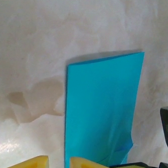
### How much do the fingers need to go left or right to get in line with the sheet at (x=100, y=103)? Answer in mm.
34 mm to the right

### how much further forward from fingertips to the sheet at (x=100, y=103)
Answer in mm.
~74 mm

